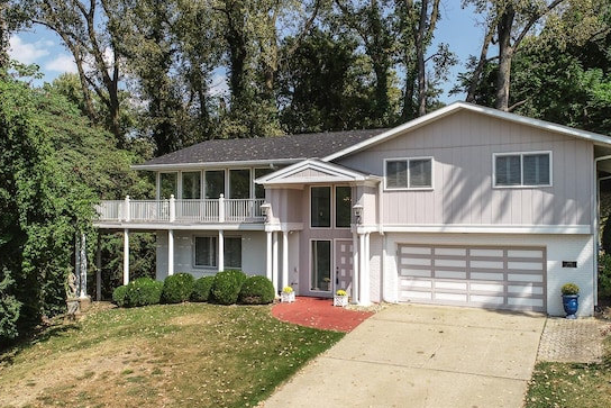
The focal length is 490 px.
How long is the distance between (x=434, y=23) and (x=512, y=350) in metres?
25.3

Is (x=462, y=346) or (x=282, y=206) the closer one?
(x=462, y=346)

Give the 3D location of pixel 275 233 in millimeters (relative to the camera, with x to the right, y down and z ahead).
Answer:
(-1087, 1074, 17979)

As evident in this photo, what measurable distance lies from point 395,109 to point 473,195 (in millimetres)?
22916

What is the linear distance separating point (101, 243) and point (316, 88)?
68.2 ft

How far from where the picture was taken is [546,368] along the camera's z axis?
9789 millimetres

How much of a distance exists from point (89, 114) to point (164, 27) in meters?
8.04

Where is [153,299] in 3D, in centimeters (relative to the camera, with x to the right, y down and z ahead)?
(-549, 345, 1784)

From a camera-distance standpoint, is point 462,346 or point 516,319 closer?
point 462,346

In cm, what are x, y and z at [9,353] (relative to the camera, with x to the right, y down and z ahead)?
(-812, 410, 1372)

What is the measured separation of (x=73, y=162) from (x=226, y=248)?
9.09 meters

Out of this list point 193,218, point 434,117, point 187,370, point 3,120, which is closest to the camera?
point 187,370

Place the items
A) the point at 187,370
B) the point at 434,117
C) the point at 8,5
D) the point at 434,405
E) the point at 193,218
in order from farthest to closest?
the point at 8,5, the point at 193,218, the point at 434,117, the point at 187,370, the point at 434,405

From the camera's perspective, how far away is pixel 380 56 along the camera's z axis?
3463 cm

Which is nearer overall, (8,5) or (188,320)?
(188,320)

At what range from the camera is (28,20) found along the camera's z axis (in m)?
32.1

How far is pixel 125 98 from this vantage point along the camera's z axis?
39252 millimetres

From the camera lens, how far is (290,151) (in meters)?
20.0

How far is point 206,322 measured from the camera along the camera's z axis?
47.8 ft

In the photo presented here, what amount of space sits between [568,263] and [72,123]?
2363 cm

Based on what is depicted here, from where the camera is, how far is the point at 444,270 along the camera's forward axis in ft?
52.3

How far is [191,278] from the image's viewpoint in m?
18.1

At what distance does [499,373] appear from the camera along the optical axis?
9.70 meters
